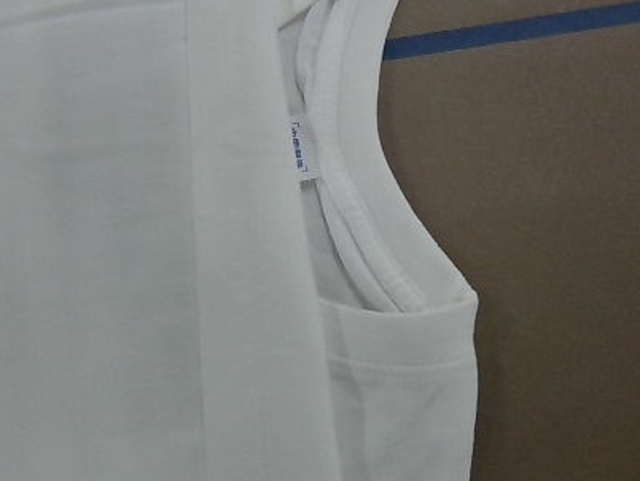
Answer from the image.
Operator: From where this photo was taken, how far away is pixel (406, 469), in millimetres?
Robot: 270
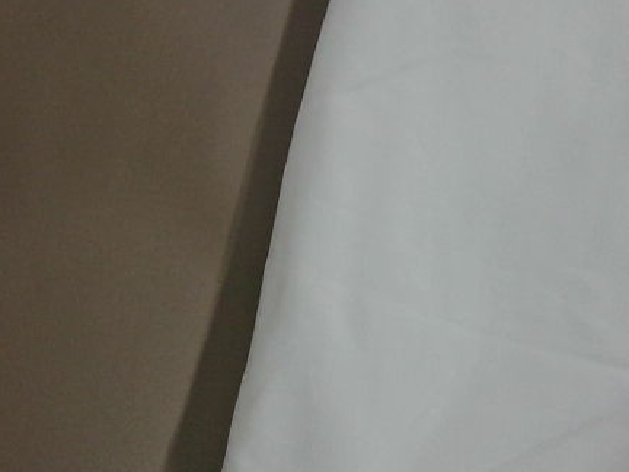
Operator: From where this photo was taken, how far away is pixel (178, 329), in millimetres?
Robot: 231
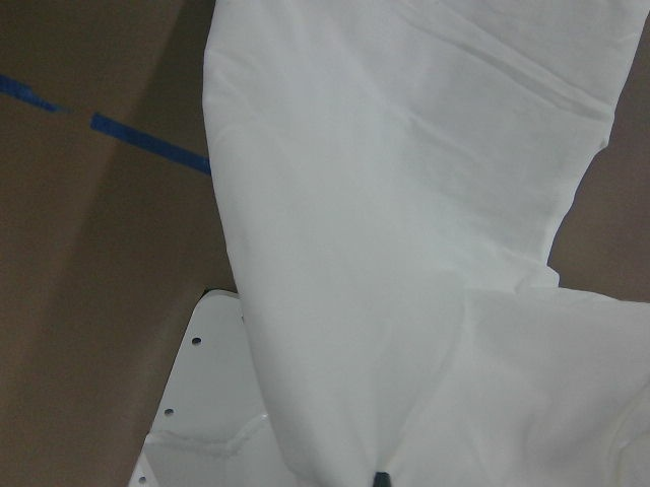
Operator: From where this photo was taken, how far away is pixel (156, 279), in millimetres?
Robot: 339
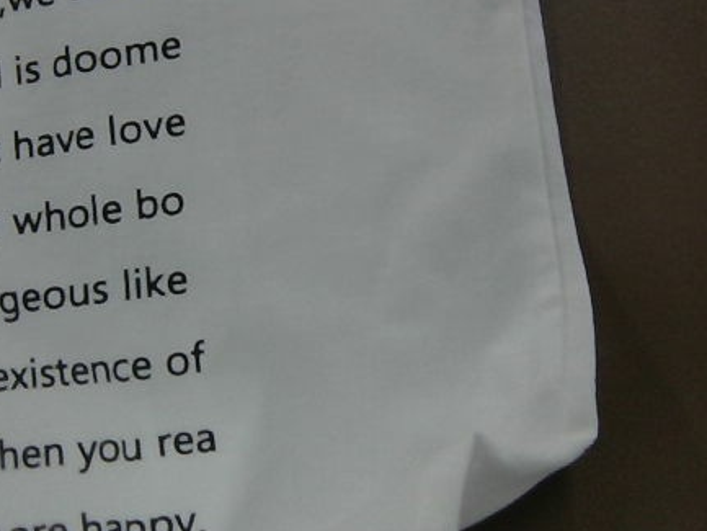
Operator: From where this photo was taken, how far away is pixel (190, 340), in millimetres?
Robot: 211
